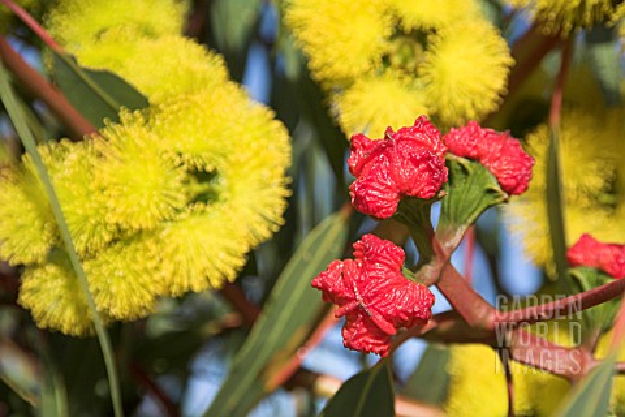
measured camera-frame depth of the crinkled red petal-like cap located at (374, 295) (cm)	38.4
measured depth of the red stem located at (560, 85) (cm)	48.5
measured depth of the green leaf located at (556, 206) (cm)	46.8
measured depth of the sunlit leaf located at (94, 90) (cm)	44.9
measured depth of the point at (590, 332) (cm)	43.9
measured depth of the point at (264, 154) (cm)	43.5
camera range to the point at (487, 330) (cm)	41.4
